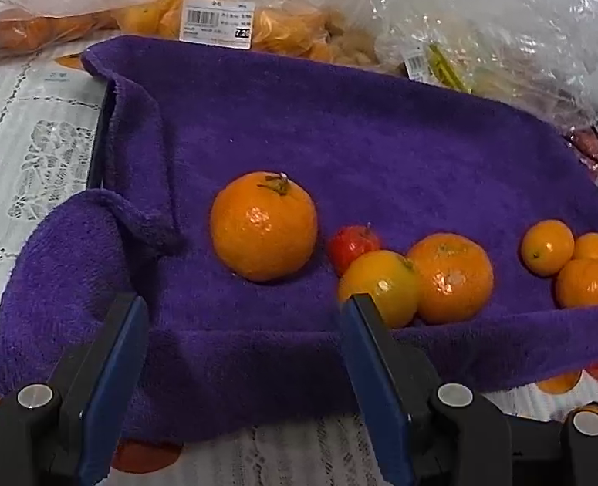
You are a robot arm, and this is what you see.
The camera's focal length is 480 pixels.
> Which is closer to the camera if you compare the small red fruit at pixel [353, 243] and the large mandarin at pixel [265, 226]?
large mandarin
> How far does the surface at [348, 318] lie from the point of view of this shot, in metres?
0.11
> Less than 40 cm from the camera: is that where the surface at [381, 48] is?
Yes.
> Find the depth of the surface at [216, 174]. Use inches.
9
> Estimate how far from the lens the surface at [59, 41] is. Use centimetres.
29
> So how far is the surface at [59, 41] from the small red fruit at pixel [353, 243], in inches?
10
